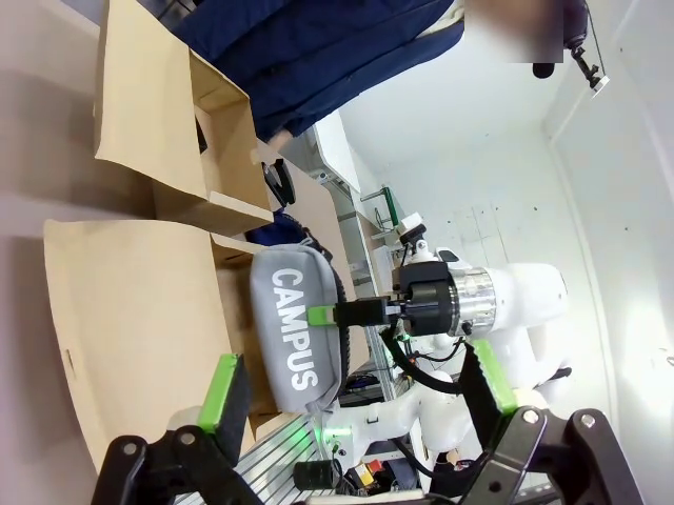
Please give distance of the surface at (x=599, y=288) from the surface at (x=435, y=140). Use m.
2.20 meters
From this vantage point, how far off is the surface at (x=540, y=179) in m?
3.45 meters
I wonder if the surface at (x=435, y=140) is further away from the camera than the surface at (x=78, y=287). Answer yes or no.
yes
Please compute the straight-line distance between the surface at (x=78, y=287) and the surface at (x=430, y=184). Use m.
3.79 meters
